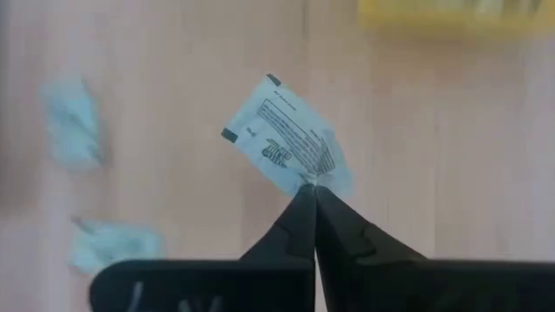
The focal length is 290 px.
Operator: Estimate depth: the point at column 87, row 68. Measure in mm. Use a full sentence.
Robot: Seen from the camera, the point at column 87, row 68 lies at a depth of 203mm.
Operator: What's the distance from my viewpoint to the point at column 63, row 78 in mm? Use a full sentence.
Robot: Seen from the camera, the point at column 63, row 78 lies at a depth of 201mm.
Operator: Based on this photo, what's the distance between the point at column 508, row 175 and the point at column 240, row 31 in mm? Use a full sentence.
Robot: The point at column 508, row 175 and the point at column 240, row 31 are 229mm apart.
Operator: Tell me the distance from the viewpoint to the point at column 216, row 68. Measure in mm. Use a full sentence.
Robot: Looking through the camera, the point at column 216, row 68 is about 206mm away.
Operator: i need the depth for the point at column 125, row 83
Measure in mm. Use a full sentence.
Robot: The camera sees the point at column 125, row 83 at a depth of 203mm.
Operator: Would you say the point at column 240, row 31 lies more than 150mm from where the camera is? Reply YES or NO.
Robot: YES
Operator: Measure the point at column 96, row 258 to the point at column 63, row 78, straight line. Measure in mm. Use a full sentence.
Robot: In the real scene, the point at column 96, row 258 and the point at column 63, row 78 are separated by 130mm, point to point.
